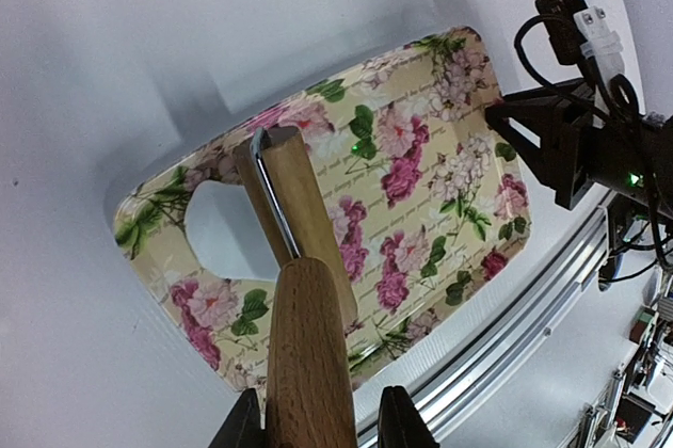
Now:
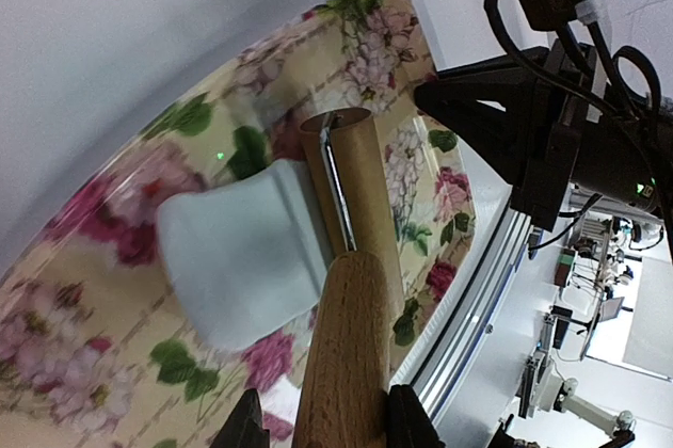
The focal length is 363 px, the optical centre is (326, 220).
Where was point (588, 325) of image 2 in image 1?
[664, 417]
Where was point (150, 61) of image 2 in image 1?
[332, 50]
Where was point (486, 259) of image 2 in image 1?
[550, 265]
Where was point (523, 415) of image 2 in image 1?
out of view
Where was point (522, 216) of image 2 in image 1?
[591, 240]
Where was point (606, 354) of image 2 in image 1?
out of view
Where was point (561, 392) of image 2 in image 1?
out of view
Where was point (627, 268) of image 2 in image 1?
out of view
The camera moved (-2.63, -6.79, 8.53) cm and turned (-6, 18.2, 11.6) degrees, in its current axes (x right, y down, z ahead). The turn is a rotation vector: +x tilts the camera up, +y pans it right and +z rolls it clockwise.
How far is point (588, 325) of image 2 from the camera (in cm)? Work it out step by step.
Match in image 1: (664, 417)
Lens distortion: too large to triangulate
Estimated depth ≈ 192.4 cm
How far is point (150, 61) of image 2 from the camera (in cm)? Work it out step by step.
Match in image 1: (332, 50)
Lens distortion: too large to triangulate
Estimated depth ≈ 9.9 cm
